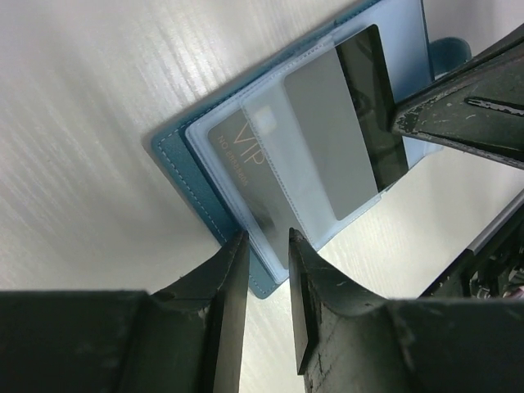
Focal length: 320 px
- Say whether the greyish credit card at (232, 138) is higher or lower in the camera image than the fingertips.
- In the camera image, the greyish credit card at (232, 138) appears higher than the fingertips.
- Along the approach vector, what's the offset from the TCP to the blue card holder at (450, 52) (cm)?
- About 11 centimeters, forward only.
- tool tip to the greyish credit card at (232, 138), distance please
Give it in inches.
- 2 inches in a straight line.
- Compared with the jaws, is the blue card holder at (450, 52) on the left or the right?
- For the blue card holder at (450, 52), it's right.
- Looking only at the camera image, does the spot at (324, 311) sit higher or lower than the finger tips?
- In the camera image, the spot at (324, 311) appears lower than the finger tips.
